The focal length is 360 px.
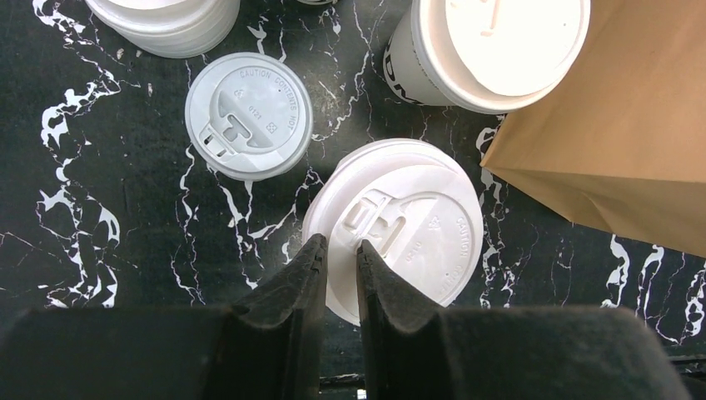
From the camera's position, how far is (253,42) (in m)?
0.26

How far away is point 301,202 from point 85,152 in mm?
154

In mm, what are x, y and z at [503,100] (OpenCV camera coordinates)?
(77, -51, 177)

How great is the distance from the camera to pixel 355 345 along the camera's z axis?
308mm

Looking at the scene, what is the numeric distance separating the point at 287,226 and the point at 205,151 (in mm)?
82

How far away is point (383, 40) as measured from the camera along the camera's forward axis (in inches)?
10.74

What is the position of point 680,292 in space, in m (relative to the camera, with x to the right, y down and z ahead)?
(0.345, 0.092, 0.367)

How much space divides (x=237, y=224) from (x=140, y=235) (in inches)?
2.75

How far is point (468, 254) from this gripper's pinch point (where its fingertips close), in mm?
64

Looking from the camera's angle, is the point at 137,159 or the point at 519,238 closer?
the point at 137,159

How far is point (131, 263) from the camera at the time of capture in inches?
10.39

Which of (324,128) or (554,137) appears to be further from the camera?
(324,128)

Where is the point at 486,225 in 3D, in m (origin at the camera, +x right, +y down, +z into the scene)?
(0.122, 0.019, 0.314)

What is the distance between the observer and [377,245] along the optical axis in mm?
155

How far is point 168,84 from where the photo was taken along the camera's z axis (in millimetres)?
250

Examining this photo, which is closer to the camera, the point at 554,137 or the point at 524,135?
the point at 554,137

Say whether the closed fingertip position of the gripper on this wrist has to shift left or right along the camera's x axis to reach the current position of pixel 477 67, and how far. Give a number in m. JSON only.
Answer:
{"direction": "right", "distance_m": 0.062}

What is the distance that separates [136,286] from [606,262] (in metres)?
0.41

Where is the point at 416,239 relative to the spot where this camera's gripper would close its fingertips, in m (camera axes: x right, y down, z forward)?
(0.033, -0.002, 0.011)

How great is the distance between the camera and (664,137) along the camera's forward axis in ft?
0.53

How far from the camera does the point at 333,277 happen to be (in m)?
0.15

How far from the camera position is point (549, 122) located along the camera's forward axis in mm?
245

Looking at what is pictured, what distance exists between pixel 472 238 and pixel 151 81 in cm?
23.3

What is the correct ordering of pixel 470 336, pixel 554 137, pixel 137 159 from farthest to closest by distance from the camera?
pixel 137 159 → pixel 554 137 → pixel 470 336

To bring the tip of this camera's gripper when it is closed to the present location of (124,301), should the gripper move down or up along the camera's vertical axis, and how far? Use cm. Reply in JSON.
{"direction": "down", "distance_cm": 5.6}

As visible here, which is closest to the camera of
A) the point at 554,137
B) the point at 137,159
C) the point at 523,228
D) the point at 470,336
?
the point at 470,336
